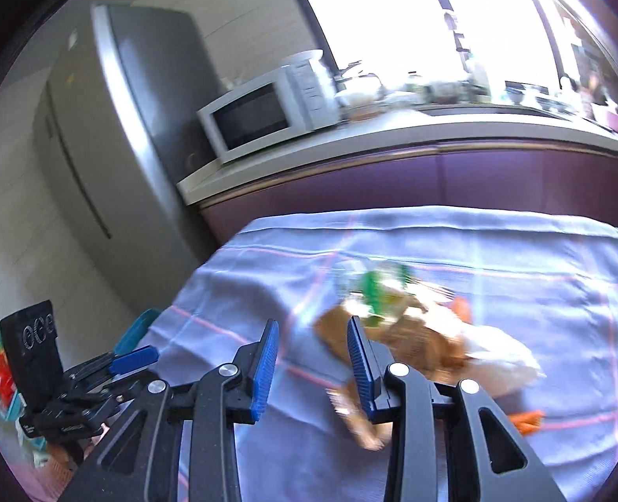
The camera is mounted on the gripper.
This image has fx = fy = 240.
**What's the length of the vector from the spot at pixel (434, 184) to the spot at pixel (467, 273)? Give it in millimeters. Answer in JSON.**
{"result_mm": 397}

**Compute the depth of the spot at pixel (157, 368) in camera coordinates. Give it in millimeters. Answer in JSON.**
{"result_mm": 234}

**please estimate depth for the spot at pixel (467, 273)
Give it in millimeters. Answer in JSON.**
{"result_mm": 207}

